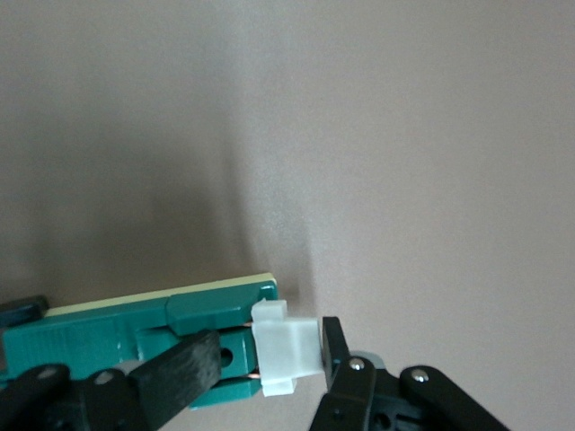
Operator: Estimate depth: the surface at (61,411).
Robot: 9.3 cm
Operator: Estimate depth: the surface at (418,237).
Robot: 21.2 cm
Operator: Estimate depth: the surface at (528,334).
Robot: 23.0 cm
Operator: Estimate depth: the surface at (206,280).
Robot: 18.9 cm
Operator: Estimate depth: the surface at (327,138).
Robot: 19.9 cm
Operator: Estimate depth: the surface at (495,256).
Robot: 22.3 cm
